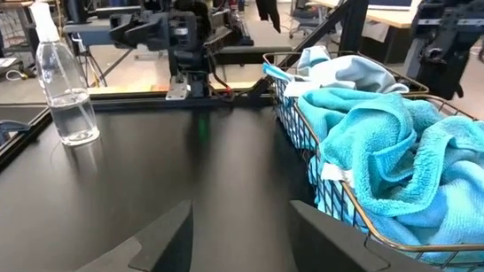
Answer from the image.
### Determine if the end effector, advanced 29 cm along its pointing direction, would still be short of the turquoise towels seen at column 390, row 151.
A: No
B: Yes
A

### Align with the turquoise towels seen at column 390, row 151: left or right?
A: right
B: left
A

